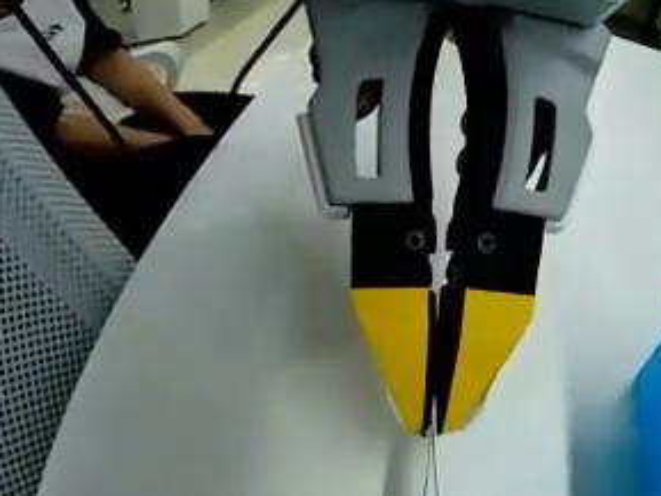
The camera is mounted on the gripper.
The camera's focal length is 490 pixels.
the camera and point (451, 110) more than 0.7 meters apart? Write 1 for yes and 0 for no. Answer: 0
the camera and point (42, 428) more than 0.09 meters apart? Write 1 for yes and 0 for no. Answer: 1
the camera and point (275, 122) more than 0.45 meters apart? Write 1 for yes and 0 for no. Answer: 0
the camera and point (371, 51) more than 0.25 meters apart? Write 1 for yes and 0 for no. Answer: 0
